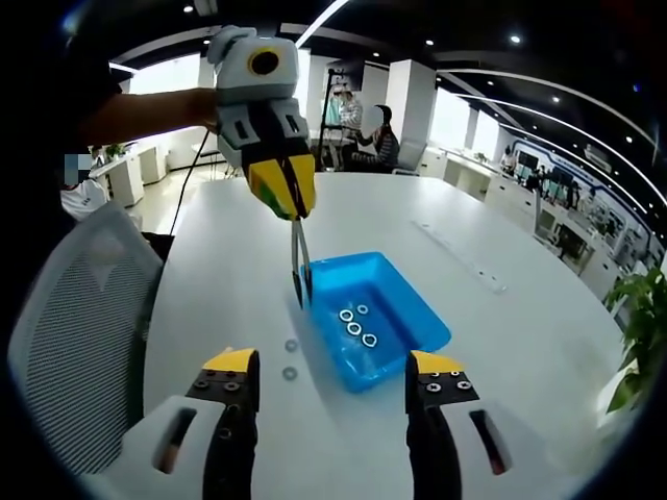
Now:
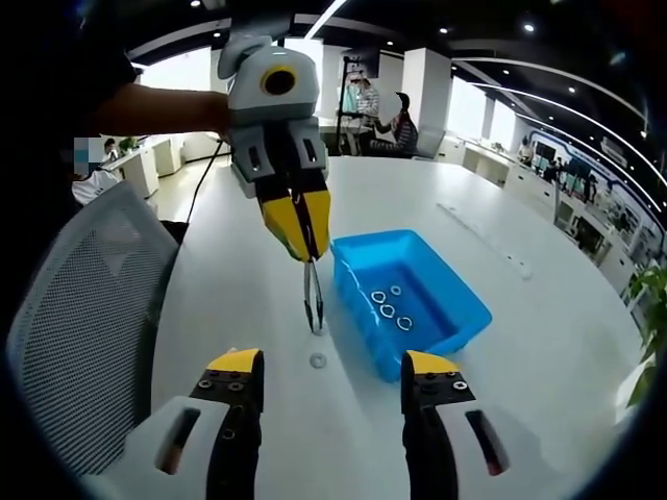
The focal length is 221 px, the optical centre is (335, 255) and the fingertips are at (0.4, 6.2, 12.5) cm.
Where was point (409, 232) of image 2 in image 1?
[376, 254]
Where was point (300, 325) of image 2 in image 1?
[275, 339]
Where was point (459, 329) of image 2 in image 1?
[421, 346]
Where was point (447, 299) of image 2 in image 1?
[410, 318]
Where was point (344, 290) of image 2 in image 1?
[314, 309]
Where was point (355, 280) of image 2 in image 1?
[325, 300]
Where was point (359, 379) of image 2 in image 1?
[327, 391]
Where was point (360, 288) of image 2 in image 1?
[329, 307]
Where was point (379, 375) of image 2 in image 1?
[345, 388]
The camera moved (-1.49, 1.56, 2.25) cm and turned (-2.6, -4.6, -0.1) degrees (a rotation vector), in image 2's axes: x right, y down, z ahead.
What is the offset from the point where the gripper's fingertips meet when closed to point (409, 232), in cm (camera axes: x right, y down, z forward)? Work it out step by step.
In image 1: (376, 254)
Lens distortion: too large to triangulate
Depth ≈ 28.9 cm
Right of the camera ≈ 10.1 cm
Down from the camera ≈ -3.0 cm
From the fingertips = (right, down, depth) - fingertips = (10.1, -3.0, 28.9) - (0.4, 6.2, 12.5) = (9.7, -9.2, 16.4) cm
Would closing now pinch that exact spot? no
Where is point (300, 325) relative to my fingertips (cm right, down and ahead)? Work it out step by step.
In image 1: (275, 339)
Lens distortion: small
With the camera's turn undone = (275, 339) rotated by (2.6, 4.6, 0.1) degrees = (294, 326)
Shift in x = 294 - 300 = -6 px, too small to triangulate
Depth ≈ 22.3 cm
Right of the camera ≈ -3.6 cm
Down from the camera ≈ 7.5 cm
From the fingertips = (right, down, depth) - fingertips = (-3.6, 7.5, 22.3) - (0.4, 6.2, 12.5) = (-4.0, 1.3, 9.8) cm
Would closing now pinch that exact spot? no
